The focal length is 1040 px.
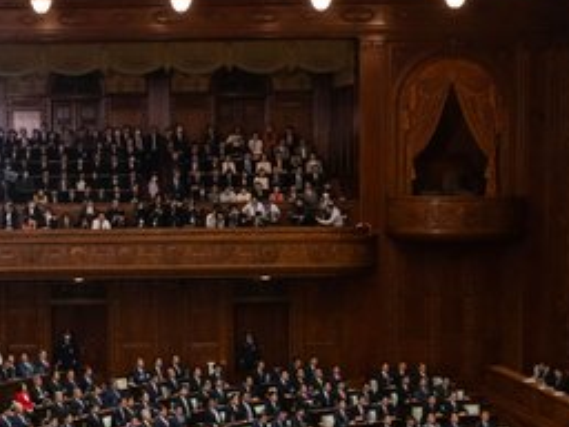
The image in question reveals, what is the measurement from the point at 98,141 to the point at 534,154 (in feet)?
26.9

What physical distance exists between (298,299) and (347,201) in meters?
2.04

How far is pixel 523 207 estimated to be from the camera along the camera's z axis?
19611 mm

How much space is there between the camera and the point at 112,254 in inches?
705

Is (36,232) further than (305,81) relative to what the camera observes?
No

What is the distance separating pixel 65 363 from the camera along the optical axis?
18902mm

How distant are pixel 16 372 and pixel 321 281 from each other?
5906 mm

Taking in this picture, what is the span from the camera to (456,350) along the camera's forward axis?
2005cm

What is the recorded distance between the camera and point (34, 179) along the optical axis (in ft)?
63.6

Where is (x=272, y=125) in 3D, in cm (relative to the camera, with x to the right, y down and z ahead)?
(-27, -187, 2235)

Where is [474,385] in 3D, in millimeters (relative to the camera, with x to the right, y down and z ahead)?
(3420, 3137, 20010)

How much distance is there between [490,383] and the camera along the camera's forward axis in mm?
19688

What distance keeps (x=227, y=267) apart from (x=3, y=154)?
197 inches

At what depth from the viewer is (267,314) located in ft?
65.7

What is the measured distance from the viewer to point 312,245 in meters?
18.7

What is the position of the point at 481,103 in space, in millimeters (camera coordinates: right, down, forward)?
(3539, -2021, 19652)

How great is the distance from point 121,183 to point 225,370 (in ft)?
13.2

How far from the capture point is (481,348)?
20074 mm

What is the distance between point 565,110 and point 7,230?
983 centimetres

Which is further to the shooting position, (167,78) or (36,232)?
(167,78)
